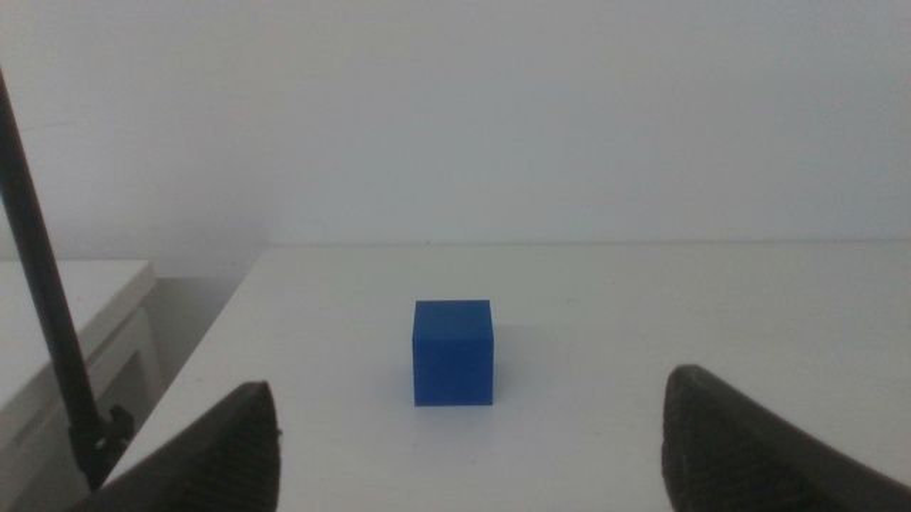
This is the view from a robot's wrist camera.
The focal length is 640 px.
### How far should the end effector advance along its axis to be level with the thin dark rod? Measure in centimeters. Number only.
29.9

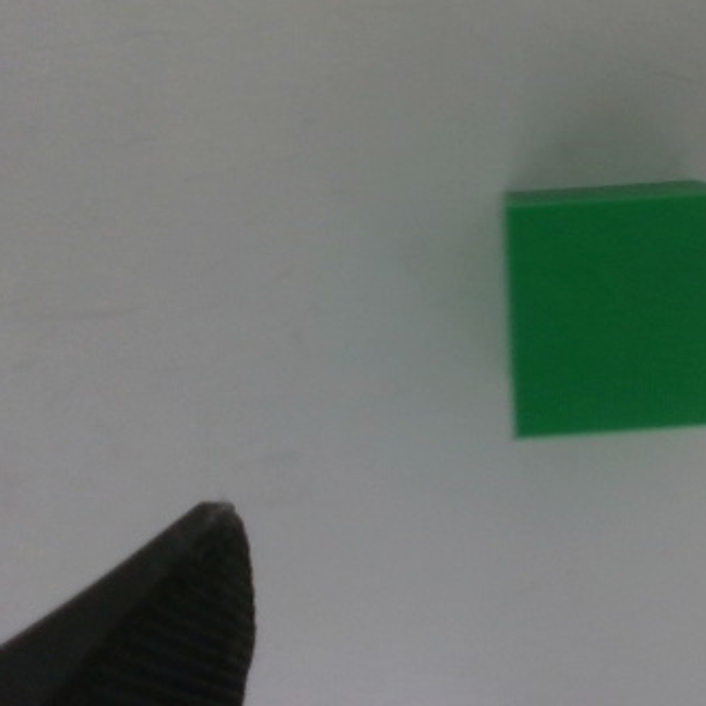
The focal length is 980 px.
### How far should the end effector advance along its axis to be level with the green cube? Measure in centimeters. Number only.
9.0

